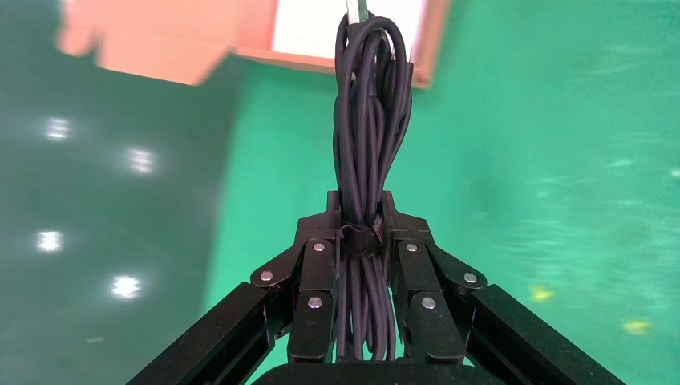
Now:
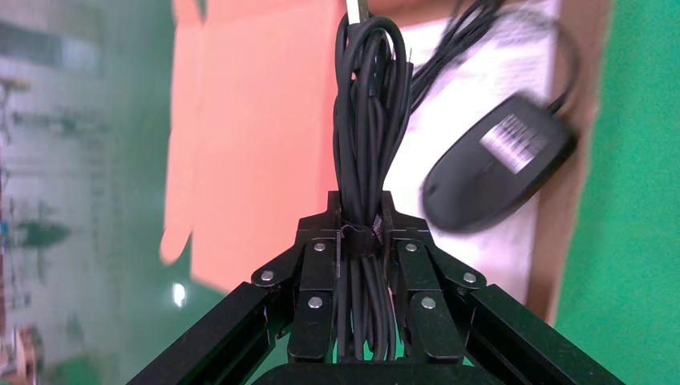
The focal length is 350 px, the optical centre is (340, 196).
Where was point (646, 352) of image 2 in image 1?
[485, 82]
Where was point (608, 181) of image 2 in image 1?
out of view
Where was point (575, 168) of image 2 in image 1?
out of view
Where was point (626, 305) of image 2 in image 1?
[477, 49]
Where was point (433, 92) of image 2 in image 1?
out of view
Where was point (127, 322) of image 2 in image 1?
[2, 174]
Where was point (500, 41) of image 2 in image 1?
out of view
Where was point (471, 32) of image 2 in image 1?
out of view
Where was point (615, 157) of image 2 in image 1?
out of view
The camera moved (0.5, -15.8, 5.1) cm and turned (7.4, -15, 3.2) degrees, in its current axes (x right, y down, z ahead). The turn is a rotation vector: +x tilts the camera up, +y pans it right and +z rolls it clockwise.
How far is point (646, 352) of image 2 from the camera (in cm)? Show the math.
Match in image 1: (485, 82)
Lens distortion: small
With the camera's turn undone = (485, 82) rotated by (-7.4, 15, -3.2) degrees = (593, 105)
Parallax in y = 105 − 352 = -247 px
Pixels from centre = 105 − 196 = -91 px
Depth = (focal length × move down − pixels from centre × move ahead) / parallax = (350 × (-15.8) − (-91) × 5.1) / (-247) = (-5530 − (-464.1)) / (-247) = -5065.9 / (-247) = 20.5 cm
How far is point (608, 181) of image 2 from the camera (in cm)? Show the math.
Match in image 1: out of view, so can't triangulate
Depth ≈ 21.0 cm
